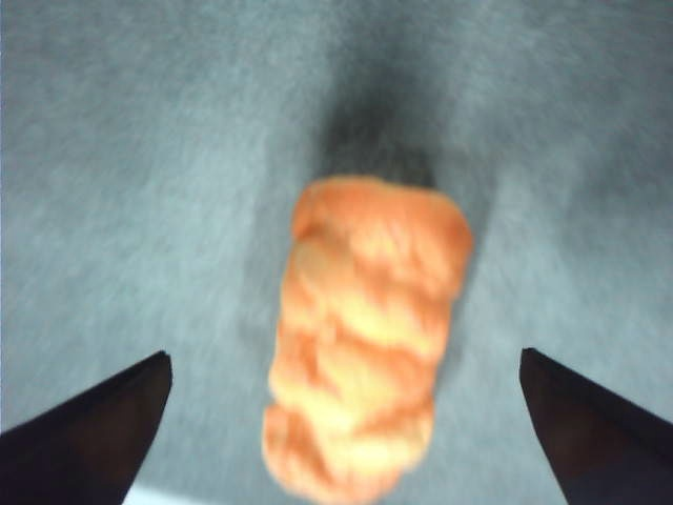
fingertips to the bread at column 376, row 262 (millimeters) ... 31
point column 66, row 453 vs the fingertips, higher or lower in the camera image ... lower
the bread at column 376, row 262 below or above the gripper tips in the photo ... above
